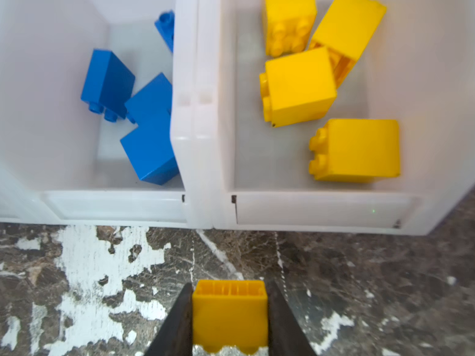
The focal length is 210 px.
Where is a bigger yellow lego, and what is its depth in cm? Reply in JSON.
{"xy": [289, 11], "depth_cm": 13.7}
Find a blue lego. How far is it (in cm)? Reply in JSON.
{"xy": [108, 84], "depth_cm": 15.4}
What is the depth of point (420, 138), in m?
0.11
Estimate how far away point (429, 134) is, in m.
0.10
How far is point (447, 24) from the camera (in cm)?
9.0
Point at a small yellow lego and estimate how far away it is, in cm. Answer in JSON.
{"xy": [298, 86], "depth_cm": 12.8}
